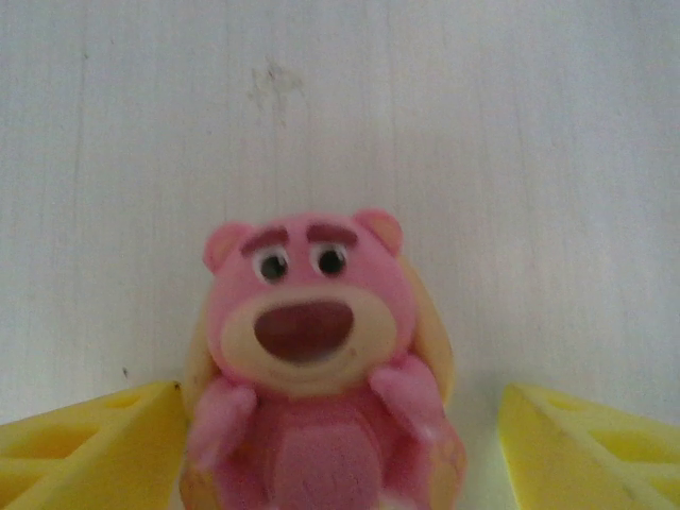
The difference in camera distance, point 570,82 minus point 210,451, is 4.2 cm.
Point 551,244 appears at a camera distance of 10.1 cm.
Compared with point 368,274, point 545,273 is farther from the lens by 3.2 cm.
Of point 351,317 and point 499,239, nearest the camera position is point 351,317.
